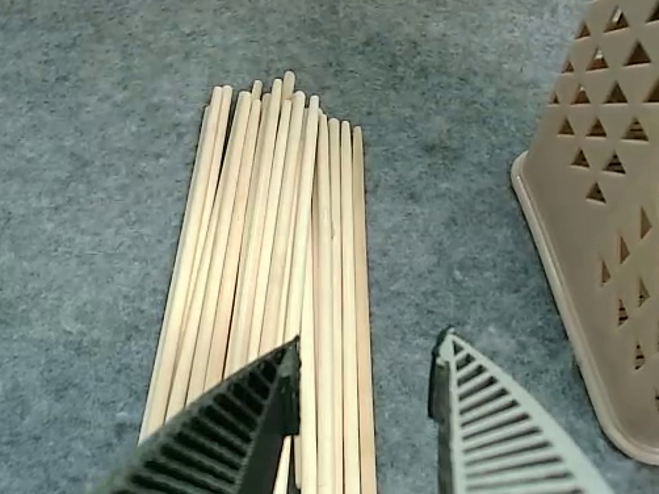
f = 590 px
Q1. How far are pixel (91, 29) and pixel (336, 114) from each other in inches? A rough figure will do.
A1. 6 inches.

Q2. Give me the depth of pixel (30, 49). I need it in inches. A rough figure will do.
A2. 12 inches.

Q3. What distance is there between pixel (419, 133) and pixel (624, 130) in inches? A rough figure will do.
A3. 4 inches.

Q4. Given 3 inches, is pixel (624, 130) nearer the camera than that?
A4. No.

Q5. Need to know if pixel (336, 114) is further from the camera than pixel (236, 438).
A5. Yes.

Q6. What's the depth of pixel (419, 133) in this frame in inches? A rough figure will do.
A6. 11 inches.

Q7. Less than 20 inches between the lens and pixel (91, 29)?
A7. Yes.

